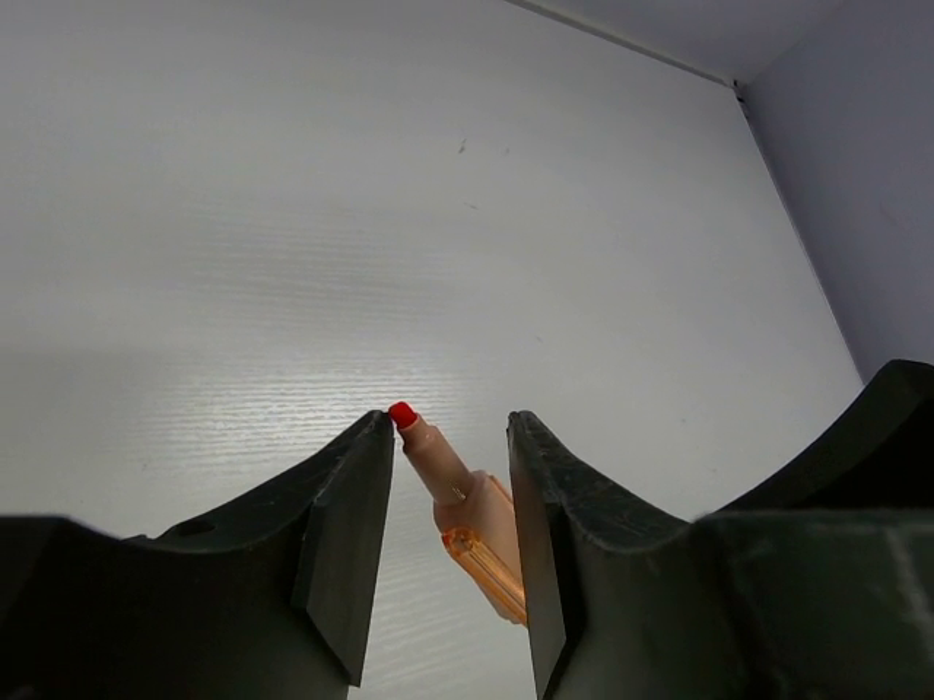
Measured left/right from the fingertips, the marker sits 0.7 centimeters to the right.
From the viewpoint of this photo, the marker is 14.6 centimeters away.
